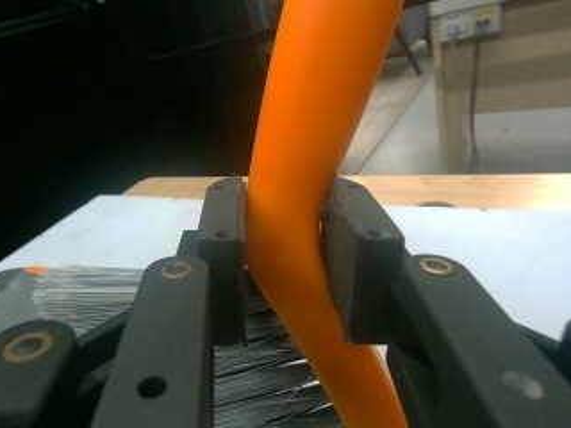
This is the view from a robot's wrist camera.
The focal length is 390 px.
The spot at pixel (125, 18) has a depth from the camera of 118.4 cm.
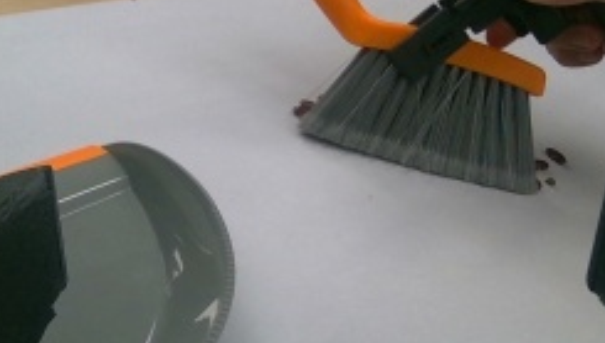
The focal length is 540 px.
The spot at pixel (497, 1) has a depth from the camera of 27.7 cm.
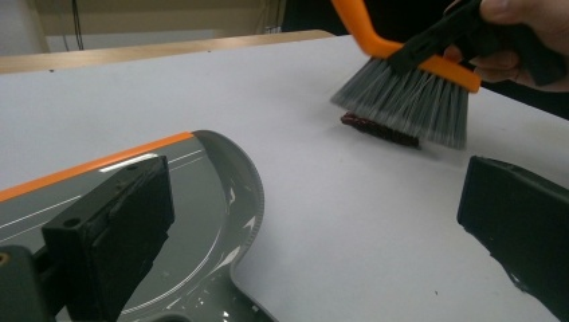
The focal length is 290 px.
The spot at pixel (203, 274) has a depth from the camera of 16.1 cm.
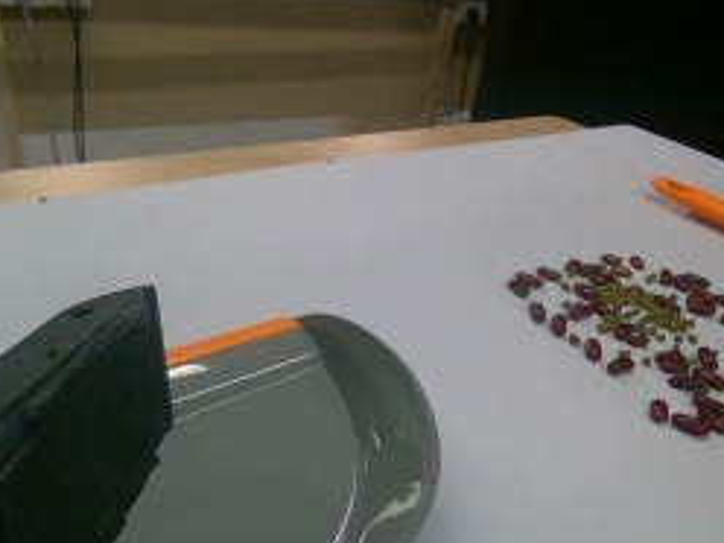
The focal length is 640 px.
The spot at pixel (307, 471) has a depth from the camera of 21.7 cm.
